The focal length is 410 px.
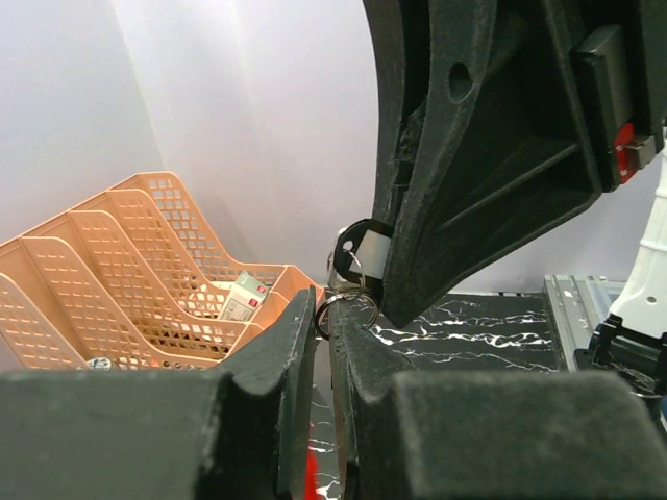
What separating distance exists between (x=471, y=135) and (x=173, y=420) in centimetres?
11.3

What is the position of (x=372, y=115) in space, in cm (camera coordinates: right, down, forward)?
(7.7, -22.7, 67.1)

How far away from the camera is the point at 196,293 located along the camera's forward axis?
723 mm

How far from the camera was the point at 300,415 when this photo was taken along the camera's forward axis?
0.266 ft

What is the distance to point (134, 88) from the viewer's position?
0.76 metres

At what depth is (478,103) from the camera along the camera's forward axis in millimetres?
115

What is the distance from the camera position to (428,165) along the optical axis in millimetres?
117

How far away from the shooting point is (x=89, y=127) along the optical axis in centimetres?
68.3

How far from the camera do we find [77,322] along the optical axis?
0.59 meters

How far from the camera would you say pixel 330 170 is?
74.0cm

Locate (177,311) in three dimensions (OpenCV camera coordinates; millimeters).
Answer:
(-233, 93, 642)

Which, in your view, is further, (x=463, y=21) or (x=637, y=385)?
(x=637, y=385)

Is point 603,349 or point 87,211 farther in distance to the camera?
point 87,211

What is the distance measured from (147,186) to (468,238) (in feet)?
2.31

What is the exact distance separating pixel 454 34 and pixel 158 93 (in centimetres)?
78.9

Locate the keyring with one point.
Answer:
[341, 306]

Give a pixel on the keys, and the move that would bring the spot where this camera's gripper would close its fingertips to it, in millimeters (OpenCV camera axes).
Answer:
(367, 255), offset (15, -18, -14)

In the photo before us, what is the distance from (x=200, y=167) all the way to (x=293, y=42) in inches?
12.27

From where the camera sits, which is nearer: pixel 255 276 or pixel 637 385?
pixel 637 385
